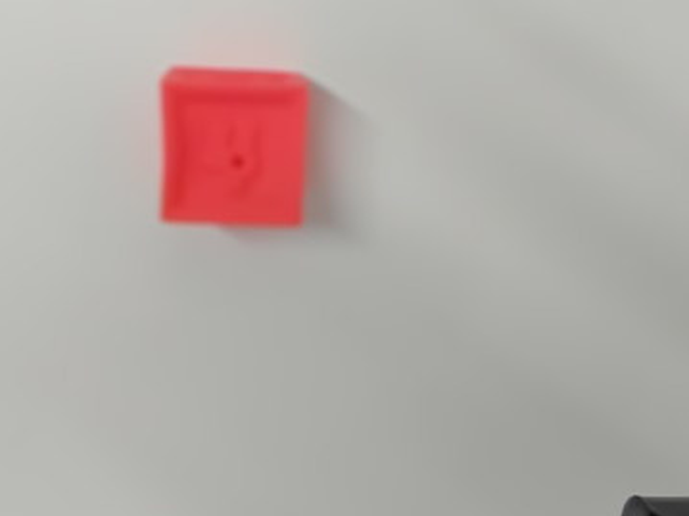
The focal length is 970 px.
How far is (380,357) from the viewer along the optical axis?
43.3cm

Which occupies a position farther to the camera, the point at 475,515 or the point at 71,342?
the point at 475,515

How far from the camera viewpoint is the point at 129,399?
0.43 meters

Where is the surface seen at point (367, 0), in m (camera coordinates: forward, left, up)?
(0.390, -0.009, 0.102)

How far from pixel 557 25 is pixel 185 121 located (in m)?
0.16

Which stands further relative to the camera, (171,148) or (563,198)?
(563,198)

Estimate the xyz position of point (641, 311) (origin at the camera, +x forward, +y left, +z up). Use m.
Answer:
(0.438, -0.128, -0.023)

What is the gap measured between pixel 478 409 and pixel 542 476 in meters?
0.04

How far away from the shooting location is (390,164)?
0.41 meters

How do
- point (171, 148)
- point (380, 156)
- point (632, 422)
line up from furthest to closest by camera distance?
point (632, 422), point (380, 156), point (171, 148)

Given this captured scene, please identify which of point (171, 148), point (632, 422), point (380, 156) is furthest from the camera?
point (632, 422)

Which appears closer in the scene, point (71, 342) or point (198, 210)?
point (198, 210)

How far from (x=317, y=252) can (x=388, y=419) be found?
85mm

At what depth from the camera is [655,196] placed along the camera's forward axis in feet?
1.39

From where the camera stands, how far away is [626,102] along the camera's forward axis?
0.41 meters

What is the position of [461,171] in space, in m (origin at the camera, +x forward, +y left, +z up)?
(0.413, -0.049, 0.036)

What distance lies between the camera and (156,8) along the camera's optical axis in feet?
1.25

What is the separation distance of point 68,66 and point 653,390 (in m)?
0.29

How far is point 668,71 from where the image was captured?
41.0 centimetres

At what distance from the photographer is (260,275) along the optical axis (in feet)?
1.37

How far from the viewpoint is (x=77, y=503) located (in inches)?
17.25

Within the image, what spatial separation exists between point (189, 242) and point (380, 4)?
12.5 centimetres

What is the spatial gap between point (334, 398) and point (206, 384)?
5.8 cm
